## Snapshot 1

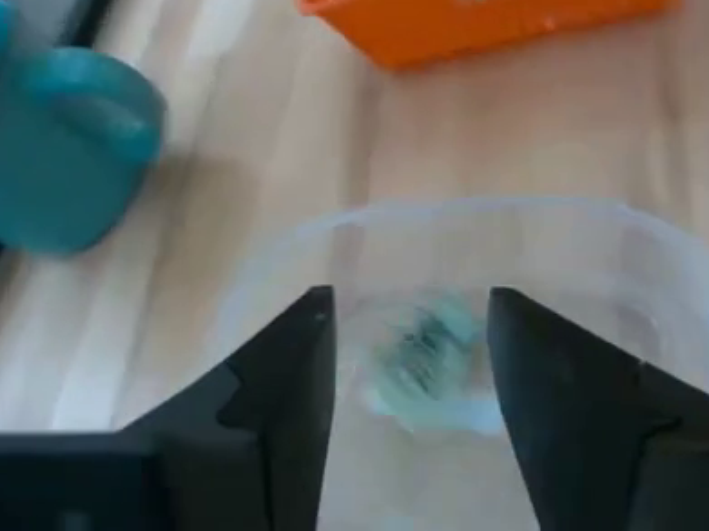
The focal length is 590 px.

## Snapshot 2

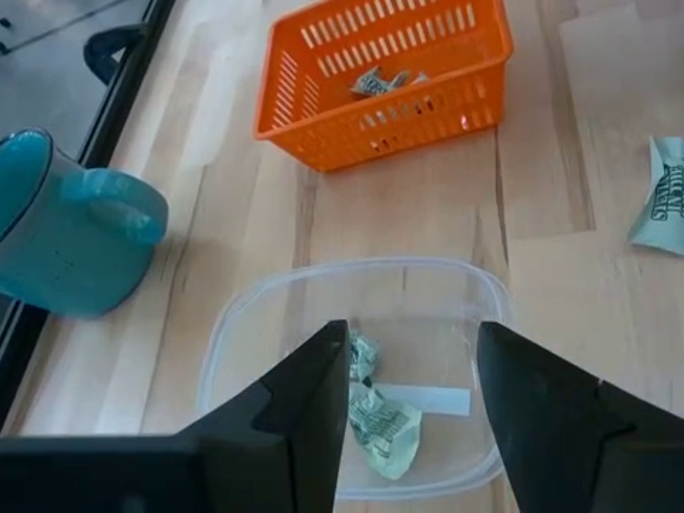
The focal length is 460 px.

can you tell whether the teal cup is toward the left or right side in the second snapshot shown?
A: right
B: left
B
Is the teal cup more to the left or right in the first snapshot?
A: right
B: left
B
